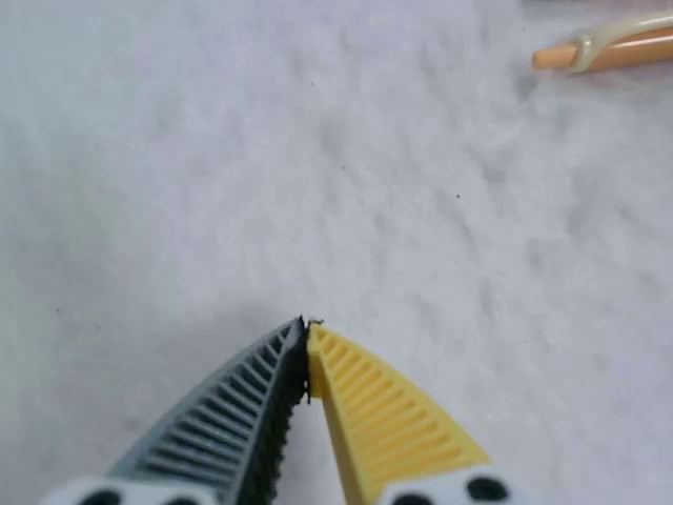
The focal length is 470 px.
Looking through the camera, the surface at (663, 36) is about 0.131 m away.
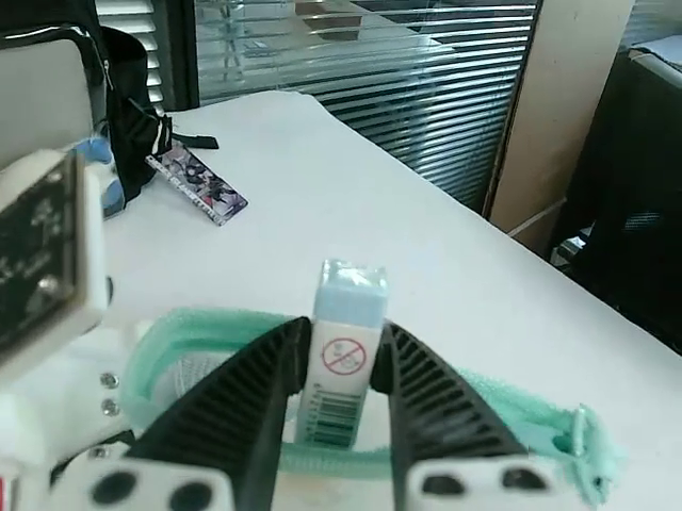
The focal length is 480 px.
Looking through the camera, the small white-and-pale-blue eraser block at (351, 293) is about 0.121 m away.
